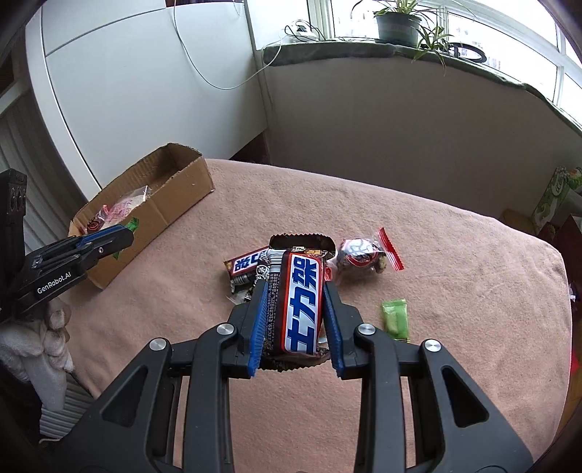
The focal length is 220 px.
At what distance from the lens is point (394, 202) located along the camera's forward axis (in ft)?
0.90

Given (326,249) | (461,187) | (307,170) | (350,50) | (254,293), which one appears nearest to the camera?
(254,293)

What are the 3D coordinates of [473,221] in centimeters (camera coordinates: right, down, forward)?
(24.6, -1.2, 23.1)

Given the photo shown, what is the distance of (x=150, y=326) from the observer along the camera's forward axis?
0.631ft

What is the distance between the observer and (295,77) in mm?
604

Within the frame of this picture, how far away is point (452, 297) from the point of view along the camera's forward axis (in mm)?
177

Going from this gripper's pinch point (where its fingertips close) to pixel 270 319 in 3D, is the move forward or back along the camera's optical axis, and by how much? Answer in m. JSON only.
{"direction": "back", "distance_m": 0.029}

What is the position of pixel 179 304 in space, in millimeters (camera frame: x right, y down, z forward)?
(-122, 80, 211)

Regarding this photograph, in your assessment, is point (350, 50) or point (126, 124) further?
point (350, 50)

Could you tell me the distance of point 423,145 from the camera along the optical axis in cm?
57.0

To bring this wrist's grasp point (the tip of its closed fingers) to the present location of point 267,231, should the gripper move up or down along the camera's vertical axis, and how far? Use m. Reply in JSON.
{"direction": "up", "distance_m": 0.034}

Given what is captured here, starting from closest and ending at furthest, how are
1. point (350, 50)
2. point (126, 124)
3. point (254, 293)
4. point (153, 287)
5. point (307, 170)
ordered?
point (254, 293) → point (153, 287) → point (126, 124) → point (350, 50) → point (307, 170)

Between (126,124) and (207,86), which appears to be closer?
(126,124)

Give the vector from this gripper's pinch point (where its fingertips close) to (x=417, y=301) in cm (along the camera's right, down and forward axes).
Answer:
(11.8, 3.2, 5.4)

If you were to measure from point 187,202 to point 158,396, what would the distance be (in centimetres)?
30.4

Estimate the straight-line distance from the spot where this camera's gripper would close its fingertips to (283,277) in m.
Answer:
0.02

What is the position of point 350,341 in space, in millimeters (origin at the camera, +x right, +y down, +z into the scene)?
(21, 41, 73)

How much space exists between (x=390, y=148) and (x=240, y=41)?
1.969 feet

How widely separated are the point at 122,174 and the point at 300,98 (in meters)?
0.58

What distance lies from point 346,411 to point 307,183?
283 mm

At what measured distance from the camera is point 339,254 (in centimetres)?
20.3

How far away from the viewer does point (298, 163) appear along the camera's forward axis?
870 millimetres

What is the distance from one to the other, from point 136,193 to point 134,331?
213 mm

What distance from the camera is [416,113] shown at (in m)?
0.51

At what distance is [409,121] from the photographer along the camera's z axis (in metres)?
0.54

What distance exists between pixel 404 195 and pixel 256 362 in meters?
0.28

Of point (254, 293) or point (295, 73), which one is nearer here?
point (254, 293)
